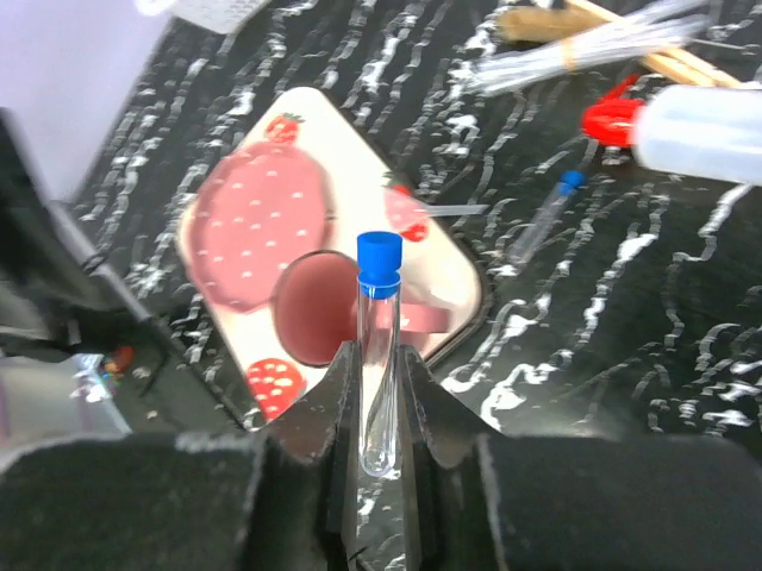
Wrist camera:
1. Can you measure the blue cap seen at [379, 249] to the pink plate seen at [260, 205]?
43.8 cm
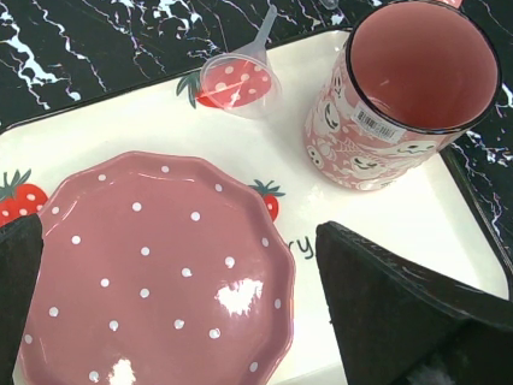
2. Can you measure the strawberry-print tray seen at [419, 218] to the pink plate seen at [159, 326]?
20.6 cm
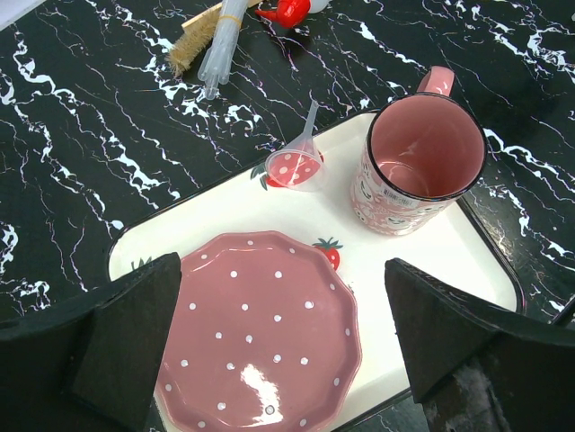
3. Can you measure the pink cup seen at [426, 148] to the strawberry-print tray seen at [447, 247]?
10.3 cm
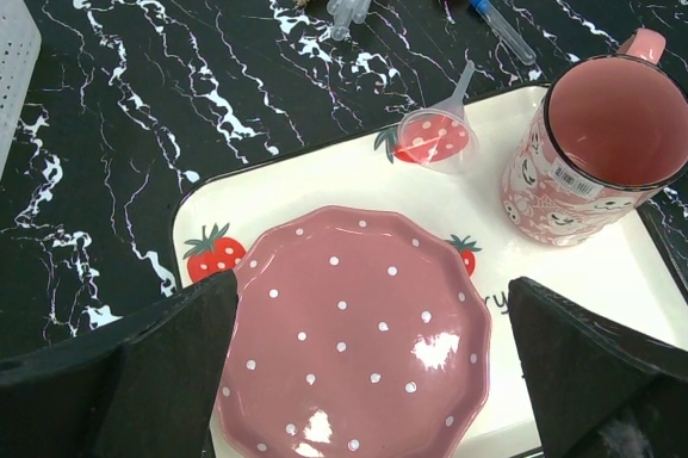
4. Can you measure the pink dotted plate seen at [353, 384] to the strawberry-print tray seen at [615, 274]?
20.9 cm
